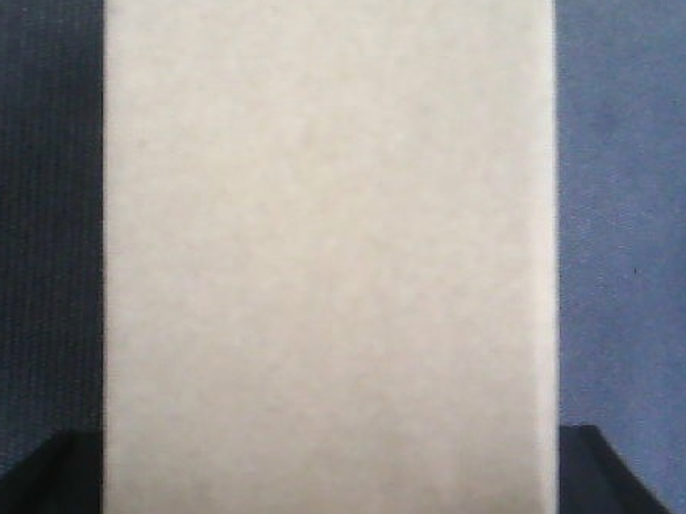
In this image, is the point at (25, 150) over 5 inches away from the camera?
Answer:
yes
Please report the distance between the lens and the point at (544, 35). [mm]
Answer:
81 millimetres
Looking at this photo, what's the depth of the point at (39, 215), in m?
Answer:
0.229 metres
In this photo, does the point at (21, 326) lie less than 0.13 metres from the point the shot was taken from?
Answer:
no
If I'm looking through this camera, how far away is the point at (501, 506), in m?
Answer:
0.077 metres
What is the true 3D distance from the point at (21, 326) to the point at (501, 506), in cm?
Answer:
18.4 centimetres
